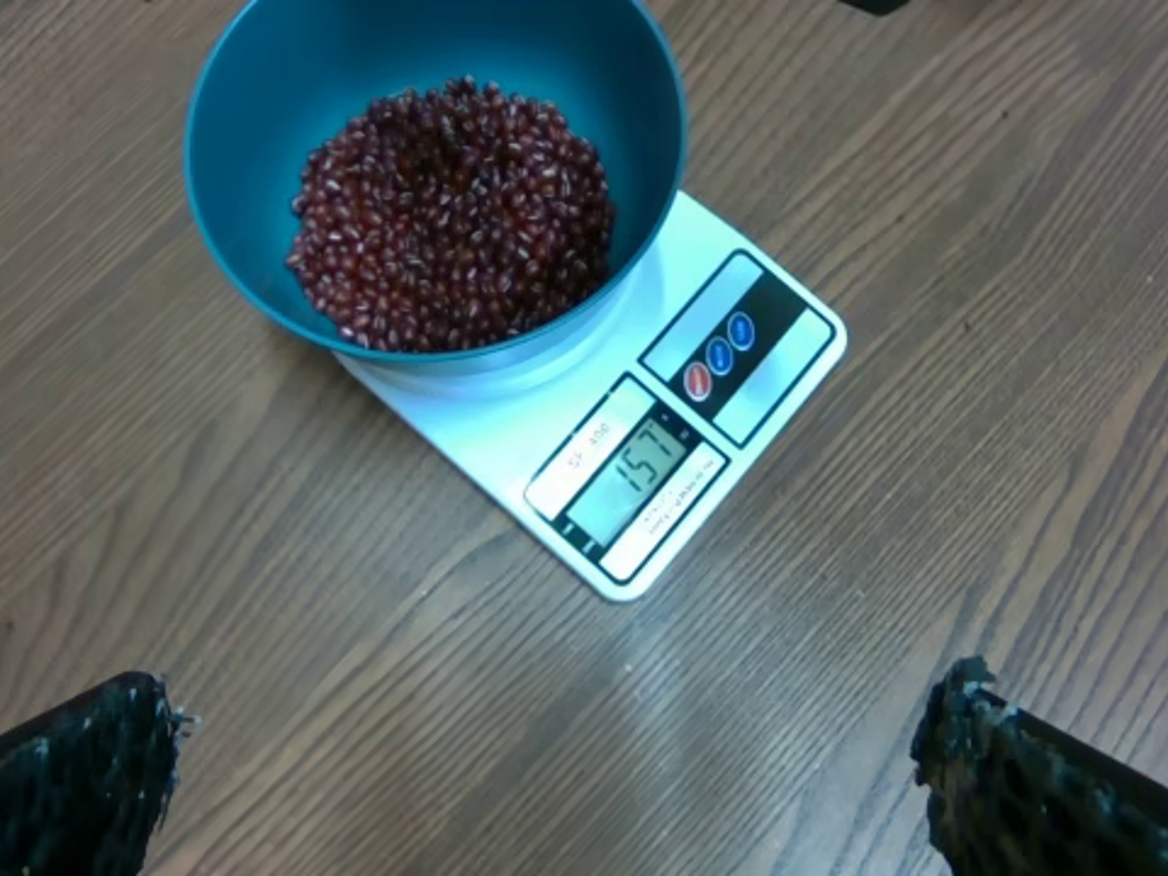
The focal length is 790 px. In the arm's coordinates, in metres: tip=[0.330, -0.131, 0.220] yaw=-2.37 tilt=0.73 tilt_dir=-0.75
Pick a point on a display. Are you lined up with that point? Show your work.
Display: at (638, 470)
Going straight down, the gripper lands at: (578, 681)
Gap right in the image ~ 0.024 m
Gap up in the image ~ 0.081 m
Image right, in the arm's axes = (cos(yaw), sin(yaw)) = (cos(-2.37), sin(-2.37)) = (-0.717, -0.697)
Image up, in the arm's axes = (-sin(yaw), cos(yaw)) = (0.697, -0.717)
Move = gap right * image right + gap up * image up = 0.024 * (-0.717, -0.697) + 0.081 * (0.697, -0.717) = (0.039, -0.075) m
New position = tip + move = (0.330, -0.131) + (0.039, -0.075) = (0.369, -0.206) m
Length of the move = sqrt(0.039**2 + (-0.075)**2) = 0.085 m
Lined up (within 0.02 m)? 0.085 >= 0.02, so no
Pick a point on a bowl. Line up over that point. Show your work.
Bowl: at (315, 57)
Going straight down, the gripper lands at: (578, 681)
Gap right in the image ~ -0.100 m
Gap up in the image ~ 0.230 m
Image right, in the arm's axes = (cos(yaw), sin(yaw)) = (cos(-2.37), sin(-2.37)) = (-0.717, -0.697)
Image up, in the arm's axes = (-sin(yaw), cos(yaw)) = (0.697, -0.717)
Move = gap right * image right + gap up * image up = -0.100 * (-0.717, -0.697) + 0.230 * (0.697, -0.717) = (0.232, -0.095) m
New position = tip + move = (0.330, -0.131) + (0.232, -0.095) = (0.562, -0.226) m
Length of the move = sqrt(0.232**2 + (-0.095)**2) = 0.251 m
Lined up already (within 0.02 m)? 0.251 >= 0.02, so no
